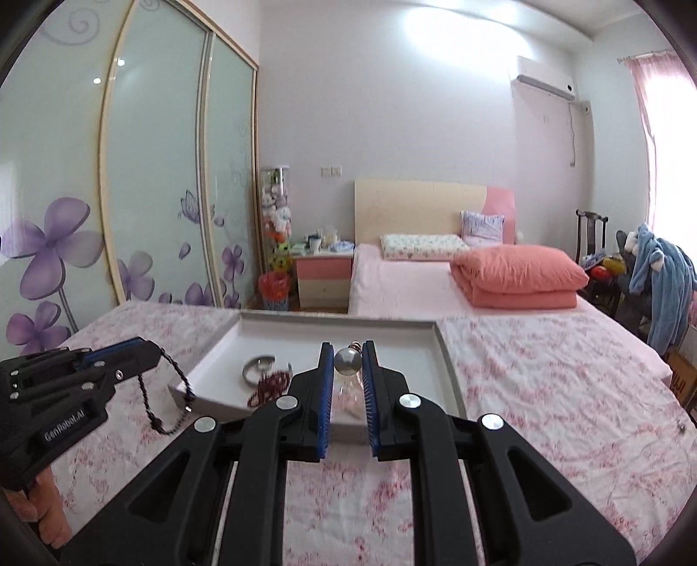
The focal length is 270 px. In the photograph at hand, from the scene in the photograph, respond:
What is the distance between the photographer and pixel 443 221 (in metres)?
2.16

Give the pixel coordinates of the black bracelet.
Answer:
(170, 393)

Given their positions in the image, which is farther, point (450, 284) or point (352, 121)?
point (352, 121)

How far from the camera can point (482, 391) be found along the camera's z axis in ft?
0.93

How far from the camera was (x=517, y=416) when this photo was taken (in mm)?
232

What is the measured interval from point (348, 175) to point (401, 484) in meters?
2.27

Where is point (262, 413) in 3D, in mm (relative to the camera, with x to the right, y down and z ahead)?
(-26, 39, 71)

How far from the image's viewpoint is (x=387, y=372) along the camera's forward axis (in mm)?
94

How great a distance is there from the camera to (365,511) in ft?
0.51

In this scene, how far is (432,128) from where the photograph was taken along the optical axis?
6.493ft

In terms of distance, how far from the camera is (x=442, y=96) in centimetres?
186.1

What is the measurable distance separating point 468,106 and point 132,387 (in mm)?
2752

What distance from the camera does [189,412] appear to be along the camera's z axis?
24.9cm

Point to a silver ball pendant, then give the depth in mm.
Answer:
(347, 362), 116 mm

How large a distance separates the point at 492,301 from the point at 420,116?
1742 millimetres

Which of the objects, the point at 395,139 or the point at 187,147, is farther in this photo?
the point at 395,139

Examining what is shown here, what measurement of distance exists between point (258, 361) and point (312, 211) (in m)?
2.08

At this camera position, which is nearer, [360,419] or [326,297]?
[360,419]

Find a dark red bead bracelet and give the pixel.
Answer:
(272, 385)

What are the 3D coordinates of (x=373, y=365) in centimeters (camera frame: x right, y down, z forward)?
(1.0, 3.1, 9.8)
